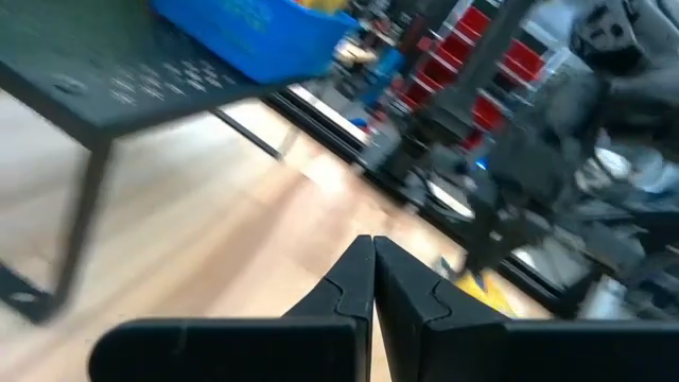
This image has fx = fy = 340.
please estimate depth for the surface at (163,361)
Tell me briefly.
From where the picture was taken, the surface at (163,361) is about 3.5 centimeters away.
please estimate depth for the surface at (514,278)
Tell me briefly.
From where the picture was taken, the surface at (514,278) is about 56.8 centimeters away.
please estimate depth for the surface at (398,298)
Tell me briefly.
From where the picture was taken, the surface at (398,298) is about 7.3 centimeters away.
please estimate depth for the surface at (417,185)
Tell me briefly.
From where the picture was taken, the surface at (417,185) is about 58.2 centimeters away.
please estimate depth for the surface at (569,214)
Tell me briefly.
From where the picture was taken, the surface at (569,214) is about 27.4 centimeters away.
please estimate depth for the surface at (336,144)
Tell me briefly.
From where the picture was taken, the surface at (336,144) is about 56.2 centimeters away.
